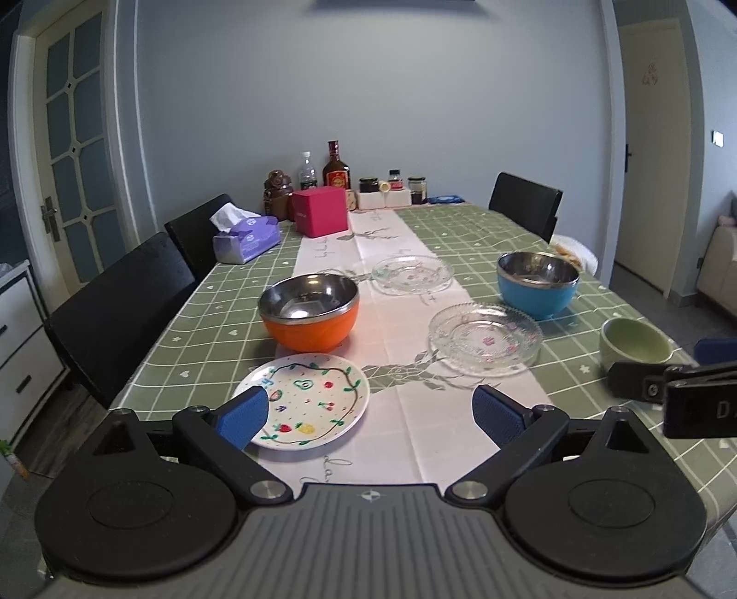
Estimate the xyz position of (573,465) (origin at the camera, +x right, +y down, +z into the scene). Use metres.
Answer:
(0.045, 0.035, 0.060)

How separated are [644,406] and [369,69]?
1.297 m

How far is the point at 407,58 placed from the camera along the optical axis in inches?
41.13

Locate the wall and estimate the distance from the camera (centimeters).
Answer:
[369, 92], 109.8 centimeters

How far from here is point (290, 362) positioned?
0.411 metres

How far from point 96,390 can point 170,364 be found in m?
0.121

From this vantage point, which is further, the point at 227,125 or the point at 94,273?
the point at 94,273

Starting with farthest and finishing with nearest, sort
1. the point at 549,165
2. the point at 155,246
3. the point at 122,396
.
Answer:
1. the point at 549,165
2. the point at 155,246
3. the point at 122,396

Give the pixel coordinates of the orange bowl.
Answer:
[307,311]

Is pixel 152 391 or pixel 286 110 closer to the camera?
pixel 152 391

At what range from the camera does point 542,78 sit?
1090 mm

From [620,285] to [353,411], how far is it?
2.699m

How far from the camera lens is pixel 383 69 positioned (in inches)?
41.73

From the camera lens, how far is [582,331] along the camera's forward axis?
1.423 feet

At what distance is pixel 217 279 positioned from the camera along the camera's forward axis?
696 mm

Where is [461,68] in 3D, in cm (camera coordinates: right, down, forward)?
(35.7, -93.2, 107.3)

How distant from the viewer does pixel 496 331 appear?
45.4 cm

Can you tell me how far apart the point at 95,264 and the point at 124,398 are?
5.193ft

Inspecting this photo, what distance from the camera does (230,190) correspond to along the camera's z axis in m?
1.208
